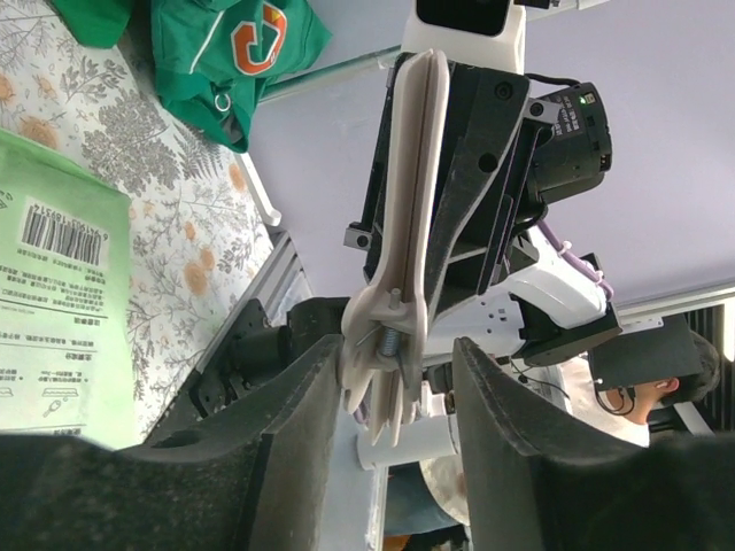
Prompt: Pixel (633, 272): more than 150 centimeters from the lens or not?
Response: No

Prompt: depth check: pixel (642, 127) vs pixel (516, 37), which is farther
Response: Pixel (642, 127)

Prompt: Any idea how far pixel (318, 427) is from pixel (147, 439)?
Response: 37.6 centimeters

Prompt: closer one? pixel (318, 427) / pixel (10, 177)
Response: Pixel (318, 427)

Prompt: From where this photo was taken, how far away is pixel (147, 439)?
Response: 42.4 centimeters

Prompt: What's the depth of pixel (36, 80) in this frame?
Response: 40.9 centimeters

